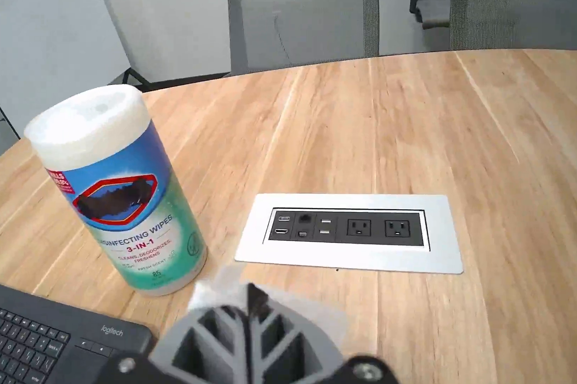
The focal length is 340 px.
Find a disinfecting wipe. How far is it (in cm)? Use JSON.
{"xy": [97, 144], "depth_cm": 26.6}
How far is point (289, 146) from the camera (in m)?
0.570
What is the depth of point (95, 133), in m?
0.263
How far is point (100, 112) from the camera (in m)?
0.275
